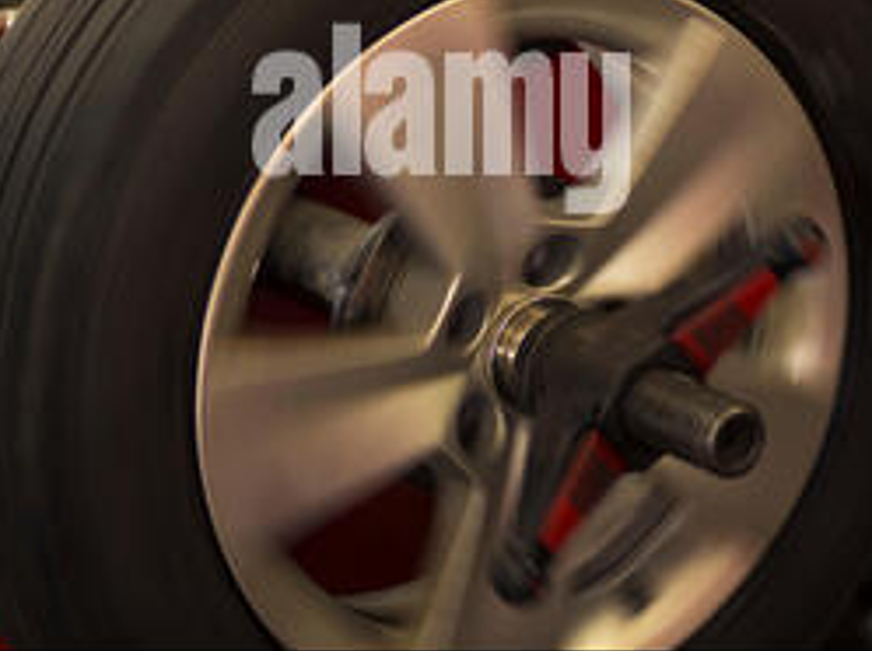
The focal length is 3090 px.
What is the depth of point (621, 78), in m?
1.883
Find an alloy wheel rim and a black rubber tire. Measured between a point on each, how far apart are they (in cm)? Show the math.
Alloy wheel rim: at (436, 379), depth ≈ 181.7 cm
Black rubber tire: at (173, 173), depth ≈ 167.5 cm
Gap across the image ≈ 18.7 cm
Depth gap = 181.7 - 167.5 = 14.2 cm
Distance = √(gap across the image² + depth gap²) = √(18.7² + 14.2²) = 23.5 cm
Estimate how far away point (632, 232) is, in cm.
186.8
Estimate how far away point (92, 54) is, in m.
1.696
